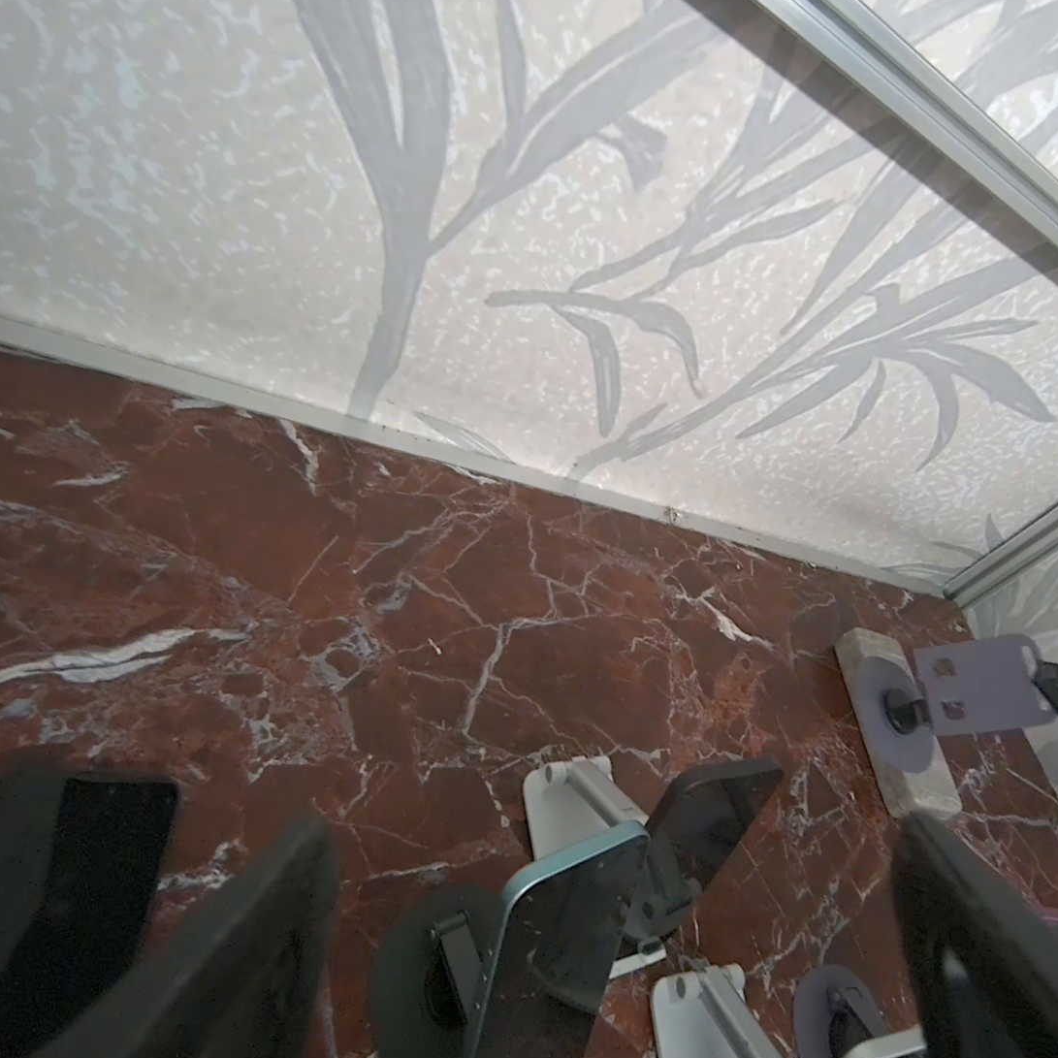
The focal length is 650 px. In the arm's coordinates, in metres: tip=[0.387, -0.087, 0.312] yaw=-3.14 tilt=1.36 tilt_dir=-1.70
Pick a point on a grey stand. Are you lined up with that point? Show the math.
Grey stand: pixel (706, 1026)
Spot straight below the gripper: below the picture
Gap right in the picture ≈ 0.229 m
Gap up in the picture ≈ 0.047 m
Picture right, in the arm's axes = (cos(yaw), sin(yaw)) = (cos(-3.14), sin(-3.14)) = (-1.000, -0.002)
Picture up, in the arm's axes = (-sin(yaw), cos(yaw)) = (0.002, -1.000)
Move = gap right × picture right + gap up × picture up = 0.229 × (-1.000, -0.002) + 0.047 × (0.002, -1.000) = (-0.229, -0.047) m
Target = tip + move = (0.387, -0.087) + (-0.229, -0.047) = (0.158, -0.134) m
Length of the move = √((-0.229)² + (-0.047)²) = 0.234 m
Lined up (within 0.02 m)? 0.234 ≥ 0.02, so no
